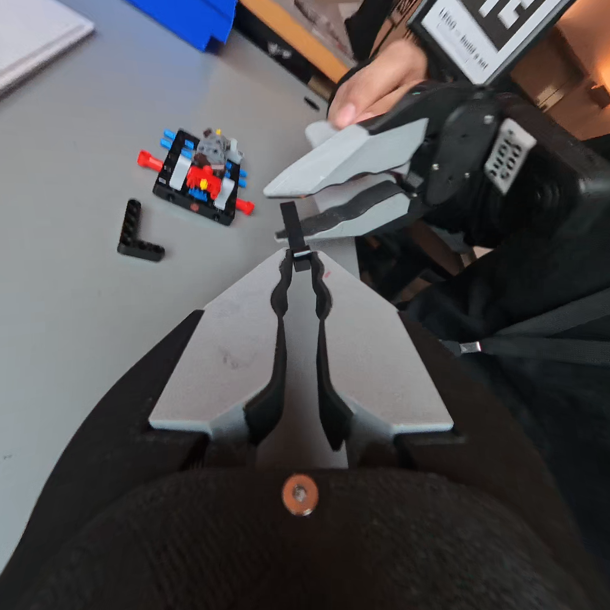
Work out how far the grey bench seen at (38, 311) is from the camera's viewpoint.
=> 5.2 in
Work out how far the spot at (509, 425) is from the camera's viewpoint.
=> 2.6 in
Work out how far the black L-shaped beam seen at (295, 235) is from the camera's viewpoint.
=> 5.8 in
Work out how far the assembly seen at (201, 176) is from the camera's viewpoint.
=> 7.8 in
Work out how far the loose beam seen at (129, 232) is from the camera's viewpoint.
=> 6.7 in
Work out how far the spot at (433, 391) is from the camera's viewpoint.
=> 2.9 in
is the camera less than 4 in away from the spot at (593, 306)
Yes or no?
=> no
